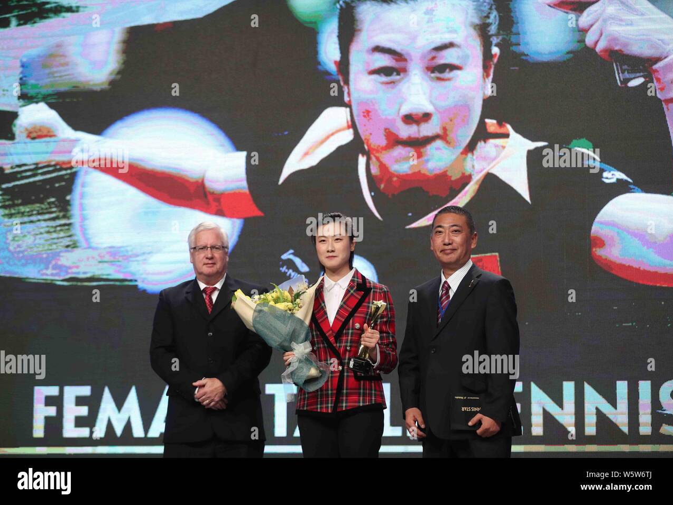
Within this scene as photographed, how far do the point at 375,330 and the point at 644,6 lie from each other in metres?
2.96

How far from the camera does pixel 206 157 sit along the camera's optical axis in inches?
190

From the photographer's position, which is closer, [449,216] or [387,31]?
[449,216]

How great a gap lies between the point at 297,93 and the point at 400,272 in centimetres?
129

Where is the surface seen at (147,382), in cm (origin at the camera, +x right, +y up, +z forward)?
(-118, -81, 477)

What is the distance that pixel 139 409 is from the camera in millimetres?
4740

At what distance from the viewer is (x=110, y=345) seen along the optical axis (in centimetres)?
481

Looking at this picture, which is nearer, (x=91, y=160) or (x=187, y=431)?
(x=187, y=431)

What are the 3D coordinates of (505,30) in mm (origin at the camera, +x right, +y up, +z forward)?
(1022, 1339, 4619)

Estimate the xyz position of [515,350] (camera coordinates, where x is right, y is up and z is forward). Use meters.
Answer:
(0.67, -0.37, 2.86)

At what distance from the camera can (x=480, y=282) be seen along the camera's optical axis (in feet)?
9.67

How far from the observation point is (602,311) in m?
4.50

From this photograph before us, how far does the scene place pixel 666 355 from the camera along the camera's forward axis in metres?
4.42

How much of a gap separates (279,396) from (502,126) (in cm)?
212

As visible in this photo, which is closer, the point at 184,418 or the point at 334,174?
the point at 184,418

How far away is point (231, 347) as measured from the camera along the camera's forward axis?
10.4 feet

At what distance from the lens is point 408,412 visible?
297 cm

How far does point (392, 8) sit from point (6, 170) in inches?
105

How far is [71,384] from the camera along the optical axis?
4.80m

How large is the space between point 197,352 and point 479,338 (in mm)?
1160

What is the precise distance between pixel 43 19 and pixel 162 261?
1791mm
